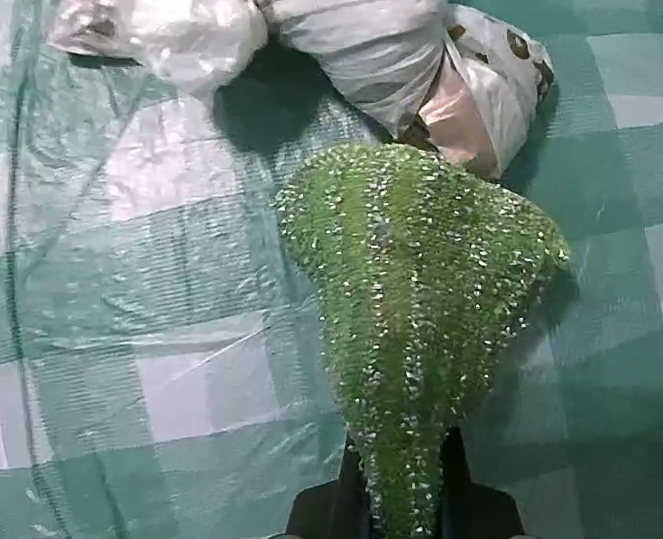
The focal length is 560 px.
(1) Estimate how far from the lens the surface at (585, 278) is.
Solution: 134 millimetres.
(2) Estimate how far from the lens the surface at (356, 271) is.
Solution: 96 millimetres.
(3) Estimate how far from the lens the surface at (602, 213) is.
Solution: 135 millimetres.
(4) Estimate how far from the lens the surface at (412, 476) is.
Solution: 87 millimetres.
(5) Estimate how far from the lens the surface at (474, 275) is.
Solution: 101 millimetres.
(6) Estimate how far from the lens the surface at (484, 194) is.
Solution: 105 millimetres.
